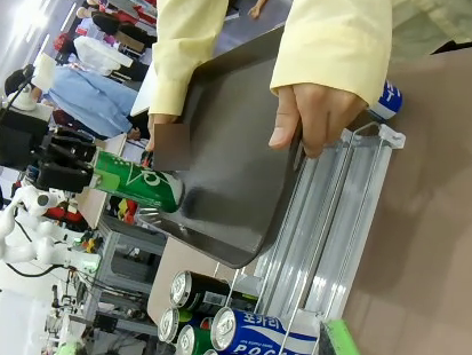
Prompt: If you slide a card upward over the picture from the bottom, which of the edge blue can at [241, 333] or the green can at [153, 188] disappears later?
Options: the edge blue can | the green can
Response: the green can

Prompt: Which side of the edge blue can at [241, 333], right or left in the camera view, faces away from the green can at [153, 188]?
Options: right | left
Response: right

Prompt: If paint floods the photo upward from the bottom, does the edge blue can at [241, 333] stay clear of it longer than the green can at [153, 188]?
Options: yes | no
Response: no

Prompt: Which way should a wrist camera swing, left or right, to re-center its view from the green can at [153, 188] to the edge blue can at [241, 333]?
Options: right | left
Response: right

